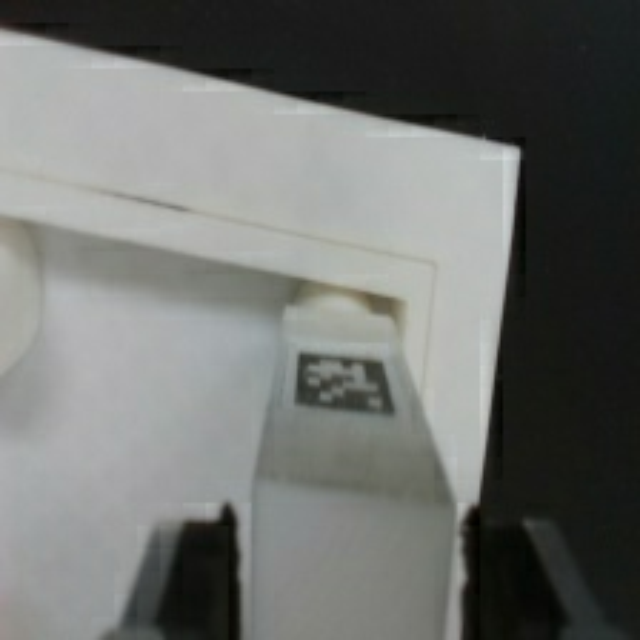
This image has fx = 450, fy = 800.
Prompt: distance camera the panel near (172,372)
A: 34.0 centimeters B: 15.9 centimeters
Response: B

Prompt: From where this photo was taken, how far away is point (398,164)?
A: 12.4 centimeters B: 25.1 centimeters C: 6.1 centimeters D: 50.7 centimeters
Response: A

Prompt: Tell me how far into the scene point (464,115) sits, measured from the camera.
A: 31.1 centimeters B: 15.0 centimeters C: 64.5 centimeters
Response: B

